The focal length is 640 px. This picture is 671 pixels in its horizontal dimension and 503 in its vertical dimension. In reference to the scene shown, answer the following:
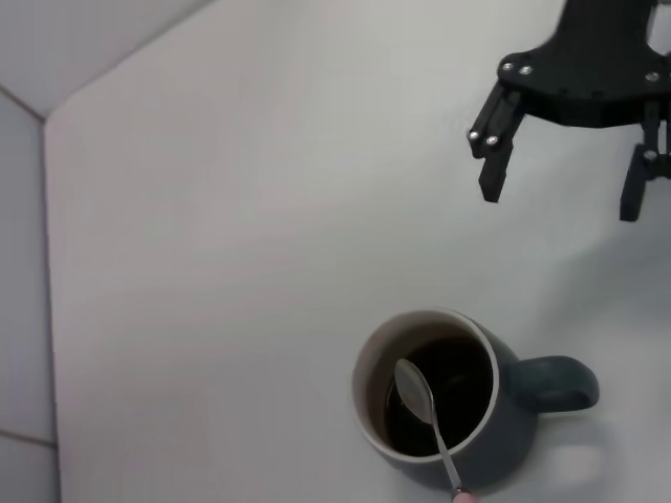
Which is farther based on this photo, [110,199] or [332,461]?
[110,199]

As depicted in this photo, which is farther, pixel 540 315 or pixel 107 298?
pixel 107 298

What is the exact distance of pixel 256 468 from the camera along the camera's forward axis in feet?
1.448

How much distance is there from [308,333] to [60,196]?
0.353 metres

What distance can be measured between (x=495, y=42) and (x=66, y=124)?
0.475 m

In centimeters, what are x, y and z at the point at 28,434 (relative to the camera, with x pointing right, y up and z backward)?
(-24.3, -14.6, -52.3)

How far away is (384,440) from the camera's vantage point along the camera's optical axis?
1.096 feet

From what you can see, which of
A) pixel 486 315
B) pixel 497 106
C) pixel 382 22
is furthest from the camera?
pixel 382 22

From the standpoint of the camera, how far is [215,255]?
1.774ft

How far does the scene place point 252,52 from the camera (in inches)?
24.89

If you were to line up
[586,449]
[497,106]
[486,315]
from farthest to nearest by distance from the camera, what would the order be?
[486,315], [586,449], [497,106]

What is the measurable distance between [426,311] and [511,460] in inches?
3.77

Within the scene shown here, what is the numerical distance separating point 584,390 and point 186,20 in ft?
1.889

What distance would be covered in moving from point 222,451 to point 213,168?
25.7 centimetres

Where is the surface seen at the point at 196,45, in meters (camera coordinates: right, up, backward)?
(-0.139, 0.220, -0.677)

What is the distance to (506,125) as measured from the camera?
30.5 centimetres

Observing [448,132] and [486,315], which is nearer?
[486,315]

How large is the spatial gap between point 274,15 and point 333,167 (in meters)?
0.213

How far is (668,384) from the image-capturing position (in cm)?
35.3

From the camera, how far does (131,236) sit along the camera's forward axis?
1.956ft

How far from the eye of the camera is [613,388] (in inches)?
14.31

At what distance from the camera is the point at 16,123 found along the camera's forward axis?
688 millimetres

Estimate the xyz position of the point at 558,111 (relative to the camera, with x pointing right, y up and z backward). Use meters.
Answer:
(0.103, 0.064, -0.290)
